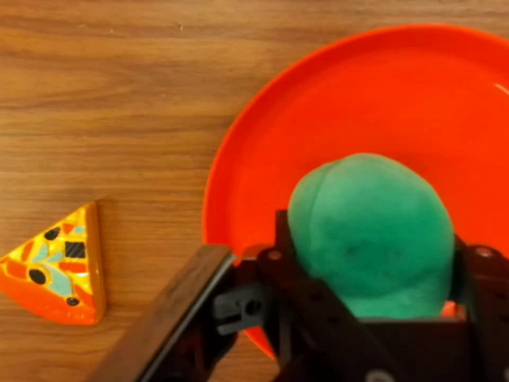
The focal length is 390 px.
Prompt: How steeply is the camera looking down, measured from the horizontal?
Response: 71°.

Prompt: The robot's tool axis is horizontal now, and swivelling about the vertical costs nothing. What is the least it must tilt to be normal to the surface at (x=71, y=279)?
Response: 87°.

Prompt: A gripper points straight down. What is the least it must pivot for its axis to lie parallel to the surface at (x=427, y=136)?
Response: 88°.

